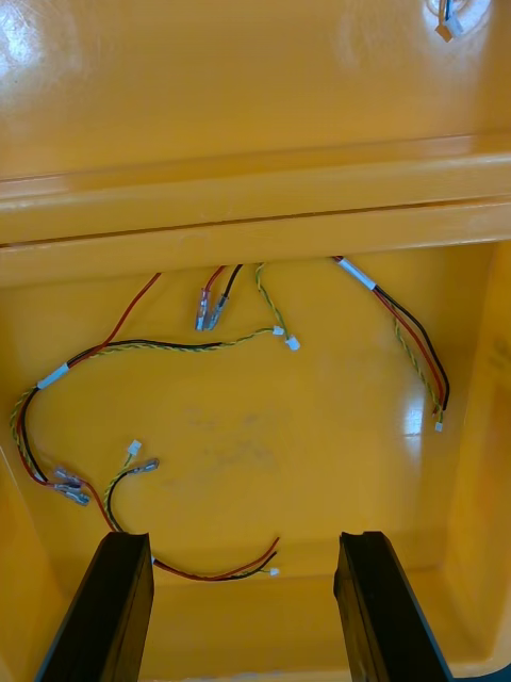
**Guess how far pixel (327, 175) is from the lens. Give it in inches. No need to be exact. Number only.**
6

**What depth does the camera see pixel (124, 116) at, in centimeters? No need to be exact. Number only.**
19

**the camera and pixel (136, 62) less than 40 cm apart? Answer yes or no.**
Yes

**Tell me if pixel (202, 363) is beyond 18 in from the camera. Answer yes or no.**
No

